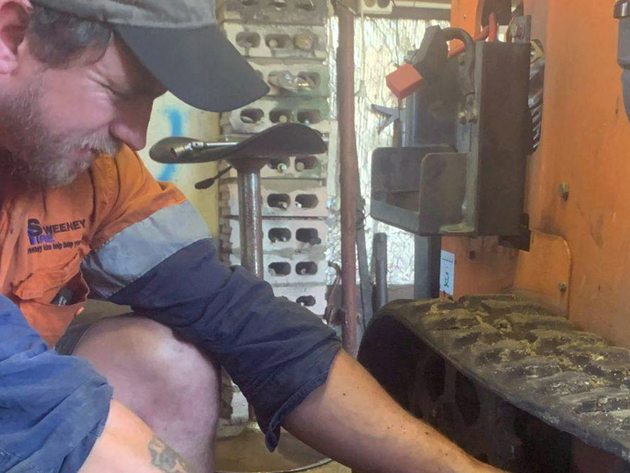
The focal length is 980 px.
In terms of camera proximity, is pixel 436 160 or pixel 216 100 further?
pixel 436 160

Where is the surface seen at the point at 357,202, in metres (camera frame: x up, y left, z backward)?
(0.13, -0.17, -3.90)

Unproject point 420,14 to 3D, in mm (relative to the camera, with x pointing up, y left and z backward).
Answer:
(1004, -478, -4530)

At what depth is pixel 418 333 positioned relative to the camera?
1653mm

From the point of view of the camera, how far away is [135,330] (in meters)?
1.58

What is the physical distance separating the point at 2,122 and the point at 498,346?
0.76m

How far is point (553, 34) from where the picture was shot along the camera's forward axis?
1.66 meters

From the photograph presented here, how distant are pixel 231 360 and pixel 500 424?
46 centimetres

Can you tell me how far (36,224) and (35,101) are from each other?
286 mm

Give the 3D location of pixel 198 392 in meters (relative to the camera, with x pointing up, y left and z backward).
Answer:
(-0.25, 0.19, -1.59)

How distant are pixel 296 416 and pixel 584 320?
484mm

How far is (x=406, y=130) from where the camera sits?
6.65 ft

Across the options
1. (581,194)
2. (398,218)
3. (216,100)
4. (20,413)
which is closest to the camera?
(20,413)

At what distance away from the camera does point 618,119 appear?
144cm

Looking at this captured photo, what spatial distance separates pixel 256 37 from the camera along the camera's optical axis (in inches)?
153

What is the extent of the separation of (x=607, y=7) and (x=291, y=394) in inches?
29.9

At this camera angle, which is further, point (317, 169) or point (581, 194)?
point (317, 169)

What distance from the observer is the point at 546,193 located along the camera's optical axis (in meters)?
1.68

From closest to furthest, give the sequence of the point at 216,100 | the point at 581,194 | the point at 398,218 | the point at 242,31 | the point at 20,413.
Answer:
the point at 20,413 < the point at 216,100 < the point at 581,194 < the point at 398,218 < the point at 242,31

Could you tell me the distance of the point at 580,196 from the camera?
5.09 ft

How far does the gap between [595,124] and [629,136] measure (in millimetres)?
108

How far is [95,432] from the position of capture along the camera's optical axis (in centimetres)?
104

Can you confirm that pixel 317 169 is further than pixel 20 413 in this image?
Yes
